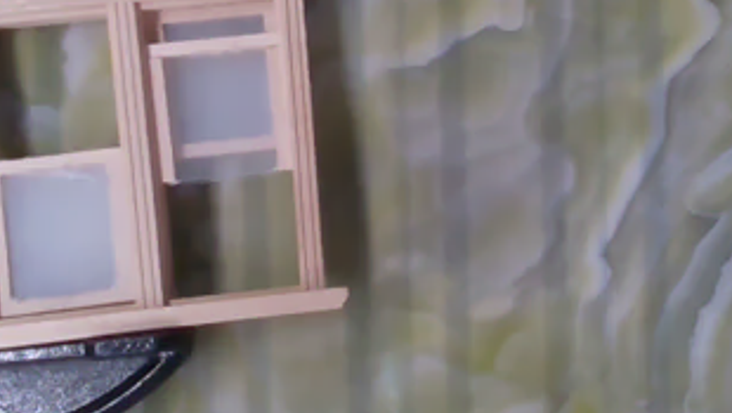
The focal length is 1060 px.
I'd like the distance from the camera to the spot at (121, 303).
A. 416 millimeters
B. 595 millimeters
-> A. 416 millimeters
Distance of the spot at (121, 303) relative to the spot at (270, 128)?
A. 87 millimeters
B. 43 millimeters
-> A. 87 millimeters
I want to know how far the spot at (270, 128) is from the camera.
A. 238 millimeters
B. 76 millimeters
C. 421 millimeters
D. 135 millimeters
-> C. 421 millimeters
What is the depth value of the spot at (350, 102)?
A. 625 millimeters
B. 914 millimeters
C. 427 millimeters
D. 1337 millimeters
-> C. 427 millimeters
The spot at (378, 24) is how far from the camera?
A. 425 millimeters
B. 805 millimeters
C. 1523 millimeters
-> A. 425 millimeters
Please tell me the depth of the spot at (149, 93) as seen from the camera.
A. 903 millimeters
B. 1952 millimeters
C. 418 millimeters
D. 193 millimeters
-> C. 418 millimeters
